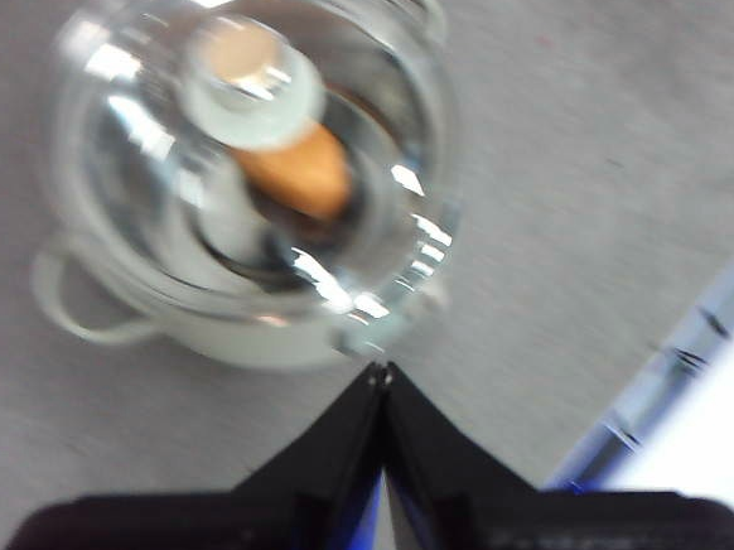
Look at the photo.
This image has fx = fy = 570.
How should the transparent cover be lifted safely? Grip the knob at its centre firmly and raise the cover slowly while keeping it level.
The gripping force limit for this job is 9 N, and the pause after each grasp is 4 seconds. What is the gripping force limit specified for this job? The gripping force limit is 9 N.
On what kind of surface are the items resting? A plain grey surface
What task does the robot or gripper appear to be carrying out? Handling a covered pot
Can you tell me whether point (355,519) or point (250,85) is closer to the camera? Point (355,519)
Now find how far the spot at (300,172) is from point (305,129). 5.0 cm
